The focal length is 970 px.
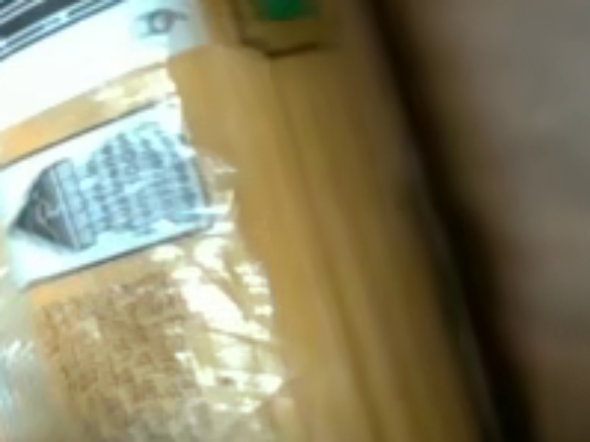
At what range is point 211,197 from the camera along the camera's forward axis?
83 mm

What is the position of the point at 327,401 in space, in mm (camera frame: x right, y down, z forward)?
(3, 16, 84)

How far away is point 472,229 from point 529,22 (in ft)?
0.072

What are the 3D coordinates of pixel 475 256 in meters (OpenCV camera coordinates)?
(0.019, 0.004, 0.100)

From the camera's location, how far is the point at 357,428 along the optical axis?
85 millimetres

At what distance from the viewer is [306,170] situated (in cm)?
8.3

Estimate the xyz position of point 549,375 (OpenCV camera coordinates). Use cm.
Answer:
(2.6, 1.5, 9.8)

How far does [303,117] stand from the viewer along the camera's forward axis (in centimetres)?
8.3

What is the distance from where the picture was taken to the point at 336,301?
84 millimetres

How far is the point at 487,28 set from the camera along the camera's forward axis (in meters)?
0.093

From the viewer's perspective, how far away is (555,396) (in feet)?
0.324

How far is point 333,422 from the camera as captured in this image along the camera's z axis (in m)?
0.085

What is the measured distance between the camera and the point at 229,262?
84 mm
